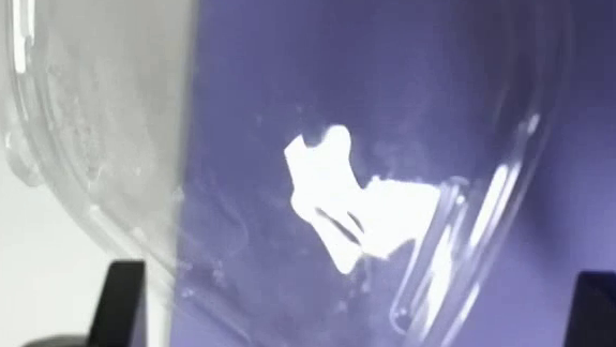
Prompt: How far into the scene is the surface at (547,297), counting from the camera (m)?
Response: It's roughly 0.187m from the lens.

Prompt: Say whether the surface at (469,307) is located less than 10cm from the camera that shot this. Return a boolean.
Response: false

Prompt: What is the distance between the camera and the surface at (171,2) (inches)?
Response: Roughly 9.6in from the viewpoint.

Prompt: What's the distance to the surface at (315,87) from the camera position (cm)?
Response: The depth is 21.7cm.

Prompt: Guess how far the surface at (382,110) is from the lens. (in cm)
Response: Roughly 20.6cm from the viewpoint.

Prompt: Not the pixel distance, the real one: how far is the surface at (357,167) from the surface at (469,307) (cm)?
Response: Best guess: 4.6cm.

